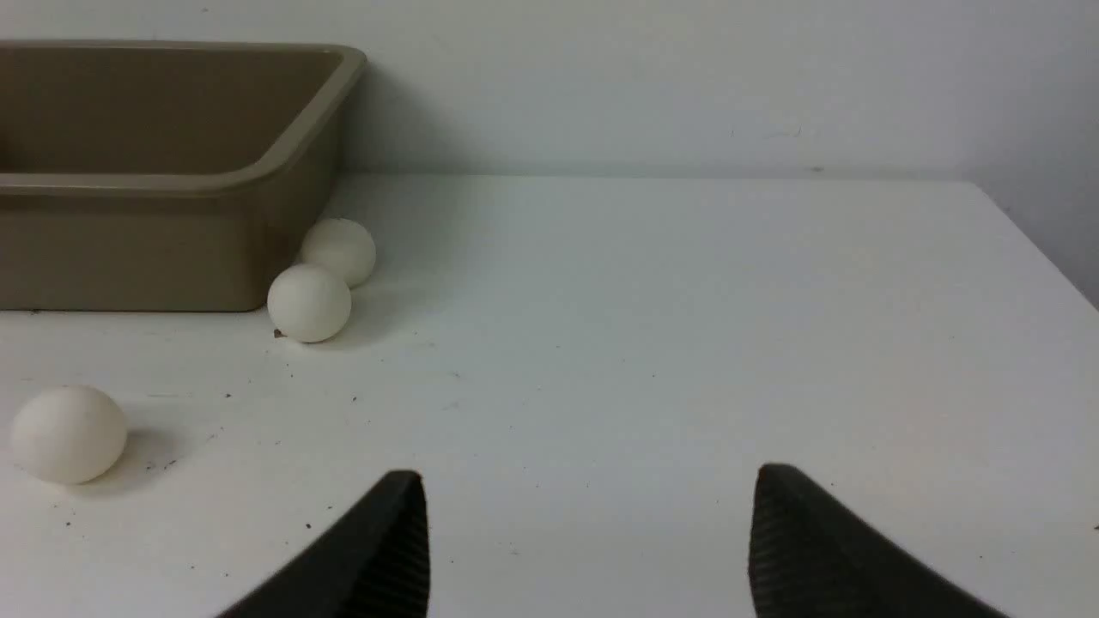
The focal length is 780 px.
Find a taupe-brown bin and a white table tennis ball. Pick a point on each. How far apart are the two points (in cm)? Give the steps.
Taupe-brown bin: at (169, 138), depth ≈ 53.8 cm
White table tennis ball: at (70, 421), depth ≈ 30.5 cm
Difference in the image plane ≈ 18.4 cm
Depth difference = 53.8 - 30.5 = 23.3 cm
Straight-line distance = √(difference in the image plane² + depth difference²) = √(18.4² + 23.3²) = 29.7 cm
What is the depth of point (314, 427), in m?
0.35
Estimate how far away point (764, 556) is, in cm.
11.3
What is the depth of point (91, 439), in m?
0.31
